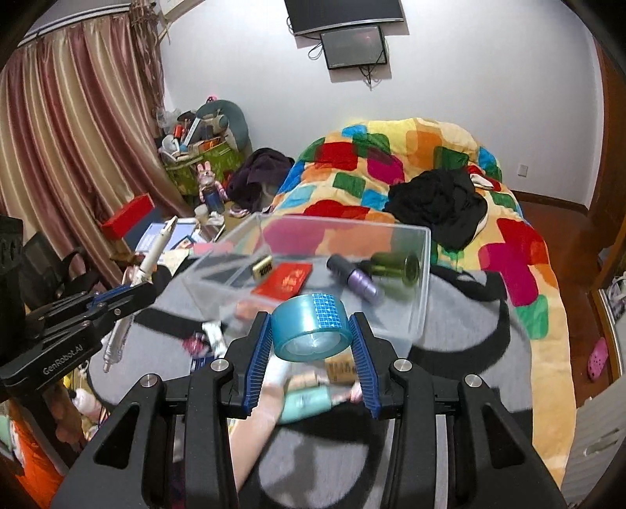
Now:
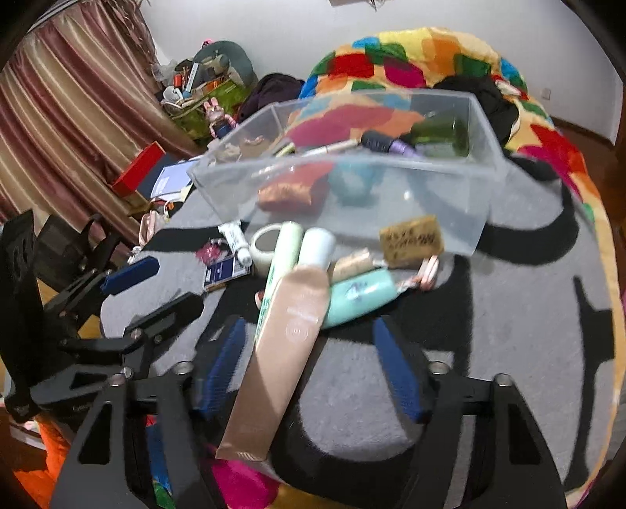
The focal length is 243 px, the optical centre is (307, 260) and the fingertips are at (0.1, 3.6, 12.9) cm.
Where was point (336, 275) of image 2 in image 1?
[290, 388]
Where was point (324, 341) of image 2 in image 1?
[278, 430]
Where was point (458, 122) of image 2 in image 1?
[410, 258]
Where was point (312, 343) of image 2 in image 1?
[269, 433]
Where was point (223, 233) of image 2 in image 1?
[206, 331]
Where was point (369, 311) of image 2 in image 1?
[310, 416]
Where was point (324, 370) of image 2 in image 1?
[276, 450]
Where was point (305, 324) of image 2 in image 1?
[266, 420]
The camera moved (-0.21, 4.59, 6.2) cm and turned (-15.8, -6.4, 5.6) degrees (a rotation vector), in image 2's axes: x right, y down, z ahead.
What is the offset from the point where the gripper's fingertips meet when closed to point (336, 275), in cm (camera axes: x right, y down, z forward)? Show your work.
In image 1: (290, 388)
Lens distortion: too large to triangulate
Depth ≈ 14.9 cm
Right of the camera = (x − centre x) × depth ÷ focal length = (336 − 307) × 14.9 ÷ 243 = 1.8 cm
Down from the camera = (y − centre y) × depth ÷ focal length = (275 − 260) × 14.9 ÷ 243 = 0.9 cm
Offset = (right, down, depth) − fingertips = (1.8, 0.9, 14.9) − (0.1, 3.6, 12.9) = (1.7, -2.7, 2.0) cm
Is that point where the fingertips would close? no
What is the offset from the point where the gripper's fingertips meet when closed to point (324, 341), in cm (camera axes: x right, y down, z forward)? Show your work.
In image 1: (278, 430)
Lens distortion: too large to triangulate
Depth ≈ 14.1 cm
Right of the camera ≈ 1.0 cm
Down from the camera ≈ 4.9 cm
Offset = (right, down, depth) − fingertips = (1.0, 4.9, 14.1) − (0.1, 3.6, 12.9) = (0.9, 1.3, 1.2) cm
Is that point where the fingertips would close? maybe
